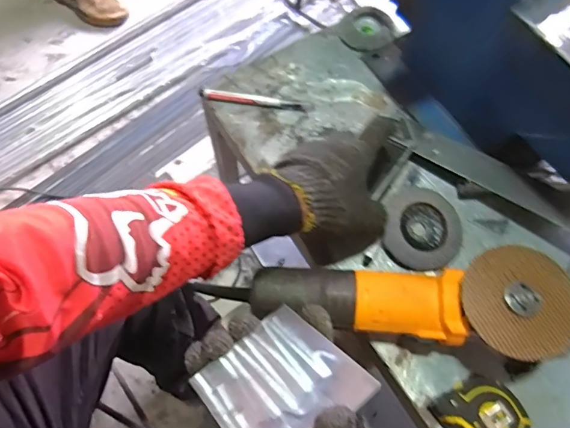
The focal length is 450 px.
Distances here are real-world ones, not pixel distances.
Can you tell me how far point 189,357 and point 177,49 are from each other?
1086mm

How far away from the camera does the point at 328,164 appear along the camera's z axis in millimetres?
425

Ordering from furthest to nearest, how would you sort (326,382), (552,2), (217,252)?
(552,2) → (217,252) → (326,382)

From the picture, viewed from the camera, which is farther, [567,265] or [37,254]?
[567,265]

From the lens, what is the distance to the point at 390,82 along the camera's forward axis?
23.25 inches

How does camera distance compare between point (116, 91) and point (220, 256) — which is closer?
point (220, 256)

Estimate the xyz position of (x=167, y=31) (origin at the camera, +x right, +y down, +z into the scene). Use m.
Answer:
(-0.335, -0.520, 1.271)

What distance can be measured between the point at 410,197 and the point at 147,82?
3.055 feet

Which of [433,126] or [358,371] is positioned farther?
[433,126]

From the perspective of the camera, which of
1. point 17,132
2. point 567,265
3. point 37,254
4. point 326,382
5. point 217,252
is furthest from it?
point 17,132

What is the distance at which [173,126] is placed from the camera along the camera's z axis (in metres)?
1.18

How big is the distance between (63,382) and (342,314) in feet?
0.99

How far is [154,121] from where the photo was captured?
46.53 inches

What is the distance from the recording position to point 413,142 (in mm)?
534

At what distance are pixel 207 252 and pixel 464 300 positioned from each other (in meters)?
0.24

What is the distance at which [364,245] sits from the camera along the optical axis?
1.621 ft

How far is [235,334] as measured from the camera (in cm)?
37.3

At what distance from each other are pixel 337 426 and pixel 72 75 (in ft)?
4.06

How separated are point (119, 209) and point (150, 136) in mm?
916

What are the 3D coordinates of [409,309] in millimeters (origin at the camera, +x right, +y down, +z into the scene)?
(117, 90, 422)

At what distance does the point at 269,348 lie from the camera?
0.36 meters

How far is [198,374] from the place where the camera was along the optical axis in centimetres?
35.7

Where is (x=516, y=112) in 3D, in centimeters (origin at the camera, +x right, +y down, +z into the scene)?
(24.0, -10.4, 46.8)
